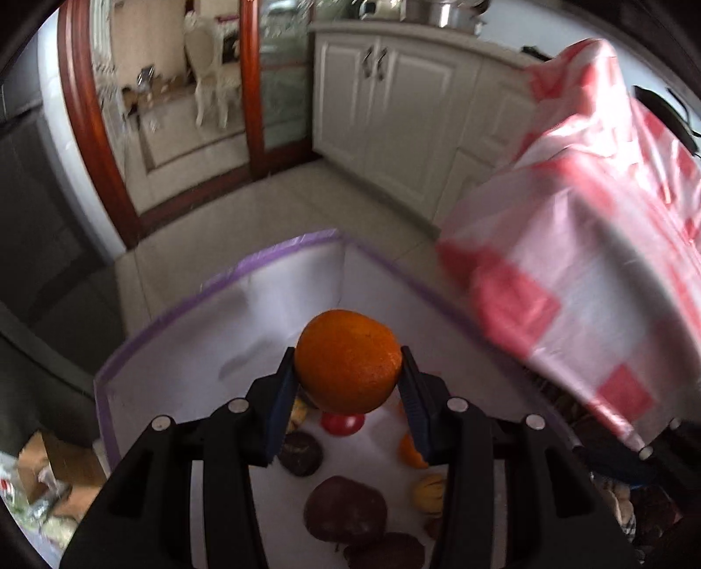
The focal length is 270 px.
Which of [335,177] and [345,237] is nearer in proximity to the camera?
[345,237]

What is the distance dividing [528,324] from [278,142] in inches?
59.97

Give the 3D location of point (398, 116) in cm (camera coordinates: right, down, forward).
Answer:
(17.1, -61.2, 81.1)

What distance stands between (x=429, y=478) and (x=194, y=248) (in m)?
1.111

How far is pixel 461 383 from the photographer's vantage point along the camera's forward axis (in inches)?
8.30

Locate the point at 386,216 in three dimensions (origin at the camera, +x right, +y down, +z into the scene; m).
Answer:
(0.158, -0.308, 1.134)

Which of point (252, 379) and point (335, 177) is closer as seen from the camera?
point (252, 379)

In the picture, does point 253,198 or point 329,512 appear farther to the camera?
point 253,198

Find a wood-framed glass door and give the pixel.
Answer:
(249, 83)

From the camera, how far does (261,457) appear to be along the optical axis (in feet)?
0.209

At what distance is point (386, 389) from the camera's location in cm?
10.0

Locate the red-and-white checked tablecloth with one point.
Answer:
[591, 280]

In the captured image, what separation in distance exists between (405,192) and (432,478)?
989 millimetres

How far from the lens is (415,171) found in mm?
907

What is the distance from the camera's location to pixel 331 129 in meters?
1.119

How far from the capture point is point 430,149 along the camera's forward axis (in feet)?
2.625

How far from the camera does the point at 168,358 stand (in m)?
0.182

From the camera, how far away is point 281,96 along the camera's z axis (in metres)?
1.094

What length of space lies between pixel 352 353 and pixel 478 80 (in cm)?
81.3
